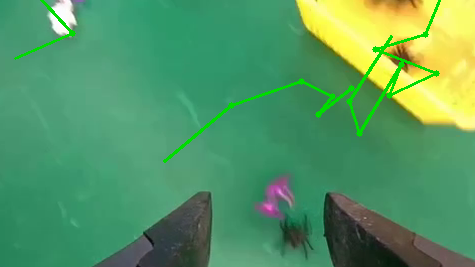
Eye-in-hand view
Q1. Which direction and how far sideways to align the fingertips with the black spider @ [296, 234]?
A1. 3 cm right.

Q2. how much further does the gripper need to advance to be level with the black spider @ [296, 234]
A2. 11 cm.

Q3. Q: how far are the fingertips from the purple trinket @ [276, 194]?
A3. 15 cm.

